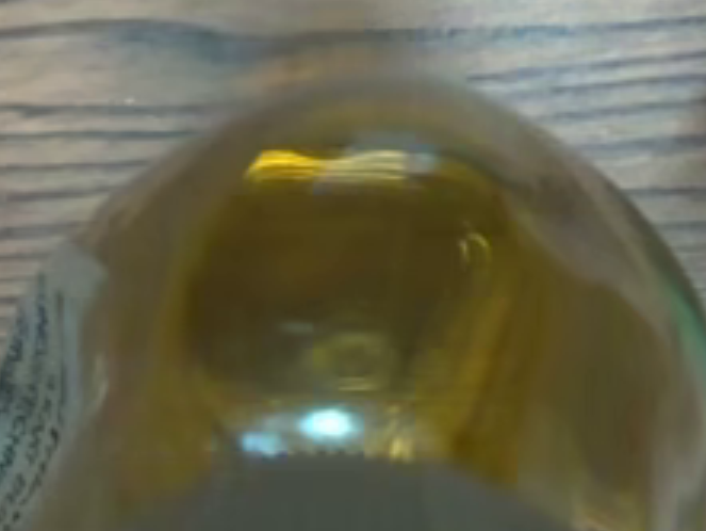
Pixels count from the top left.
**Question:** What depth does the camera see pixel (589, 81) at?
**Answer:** 18.5 centimetres

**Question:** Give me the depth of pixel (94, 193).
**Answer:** 18.9 centimetres

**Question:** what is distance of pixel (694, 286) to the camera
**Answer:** 19.2 centimetres

